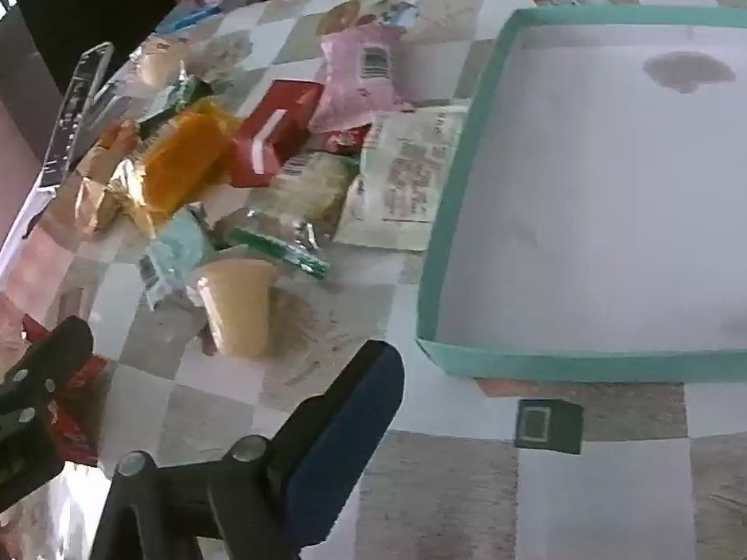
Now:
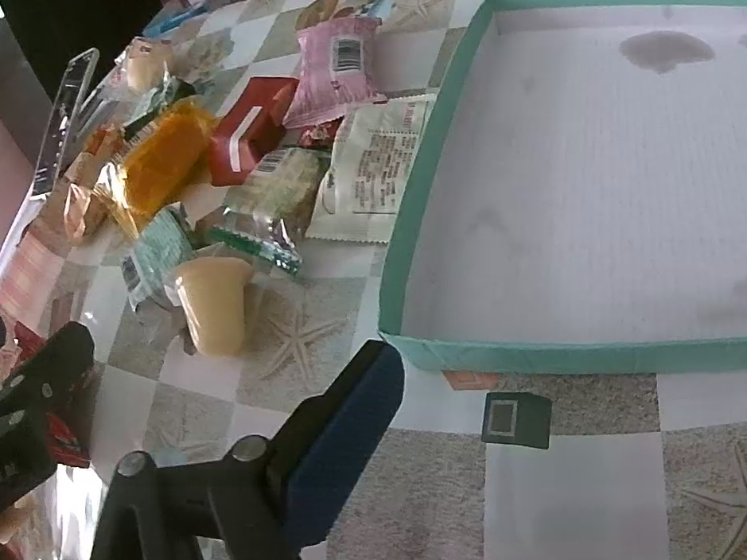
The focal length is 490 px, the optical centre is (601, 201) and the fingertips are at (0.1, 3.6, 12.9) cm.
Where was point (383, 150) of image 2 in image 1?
[413, 159]
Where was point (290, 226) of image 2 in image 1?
[318, 231]
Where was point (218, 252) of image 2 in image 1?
[242, 254]
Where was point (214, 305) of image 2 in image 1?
[237, 307]
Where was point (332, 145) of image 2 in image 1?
[360, 151]
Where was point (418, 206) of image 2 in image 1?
[451, 216]
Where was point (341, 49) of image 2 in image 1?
[368, 57]
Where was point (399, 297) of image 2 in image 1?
[434, 304]
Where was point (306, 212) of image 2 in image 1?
[334, 218]
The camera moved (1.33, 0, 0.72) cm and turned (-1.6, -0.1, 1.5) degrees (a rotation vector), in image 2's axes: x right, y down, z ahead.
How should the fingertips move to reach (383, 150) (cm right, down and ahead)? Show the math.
In image 1: (413, 159)
Lens distortion: too large to triangulate
Depth ≈ 22.0 cm
Right of the camera ≈ -10.6 cm
Down from the camera ≈ -2.5 cm
Offset = (right, down, depth) - fingertips = (-10.6, -2.5, 22.0) - (0.1, 3.6, 12.9) = (-10.7, -6.1, 9.1) cm
Would closing now pinch that exact spot? no
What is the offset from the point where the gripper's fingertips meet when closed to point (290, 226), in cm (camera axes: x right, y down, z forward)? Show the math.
In image 1: (318, 231)
Lens distortion: too large to triangulate
Depth ≈ 20.1 cm
Right of the camera ≈ -14.9 cm
Down from the camera ≈ 1.2 cm
Offset = (right, down, depth) - fingertips = (-14.9, 1.2, 20.1) - (0.1, 3.6, 12.9) = (-15.0, -2.4, 7.2) cm
Would closing now pinch that exact spot? no
